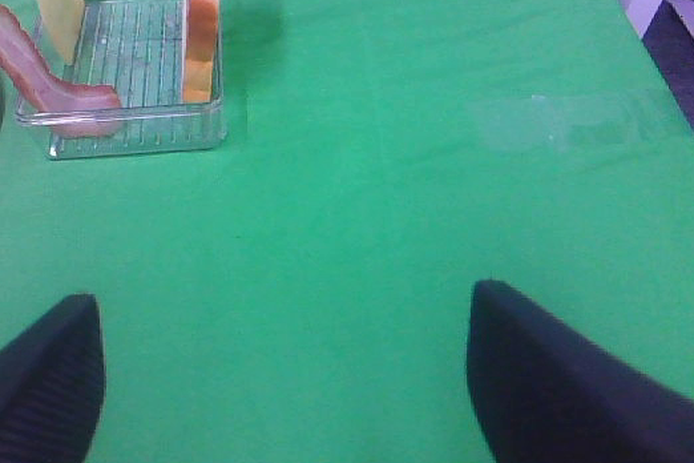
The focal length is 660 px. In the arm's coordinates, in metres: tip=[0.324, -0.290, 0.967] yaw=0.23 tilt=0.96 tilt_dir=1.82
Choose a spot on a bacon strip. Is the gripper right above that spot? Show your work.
Bacon strip: pixel (8, 41)
Spot straight below the gripper: below the image
Gap right in the image: about -0.169 m
Gap up in the image: about 0.258 m
Image right, in the arm's axes = (cos(yaw), sin(yaw)) = (cos(0.23), sin(0.23)) = (0.974, 0.228)
Image up, in the arm's axes = (-sin(yaw), cos(yaw)) = (-0.228, 0.974)
Move = gap right * image right + gap up * image up = -0.169 * (0.974, 0.228) + 0.258 * (-0.228, 0.974) = (-0.223, 0.213) m
Goal = tip + move = (0.324, -0.290) + (-0.223, 0.213) = (0.101, -0.077) m
Distance to move = sqrt((-0.223)^2 + 0.213^2) = 0.308 m
Lined up (within 0.02 m)? 0.308 >= 0.02, so no
